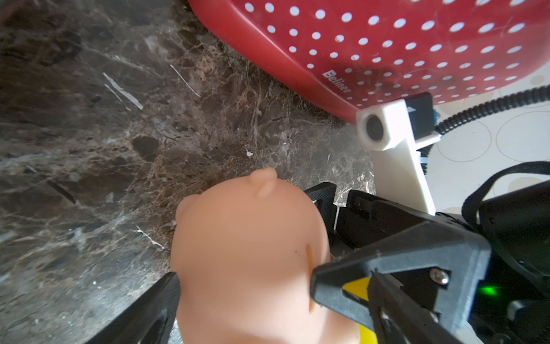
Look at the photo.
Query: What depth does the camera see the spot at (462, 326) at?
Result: 10.0 centimeters.
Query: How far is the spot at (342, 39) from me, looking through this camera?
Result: 14.4 centimeters.
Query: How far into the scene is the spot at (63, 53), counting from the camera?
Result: 11.0 centimeters.
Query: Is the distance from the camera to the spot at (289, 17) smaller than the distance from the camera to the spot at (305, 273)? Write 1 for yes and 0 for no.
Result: 0
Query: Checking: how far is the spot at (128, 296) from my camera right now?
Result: 13.4 centimeters.
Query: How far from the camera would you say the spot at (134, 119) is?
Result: 13.2 centimeters.
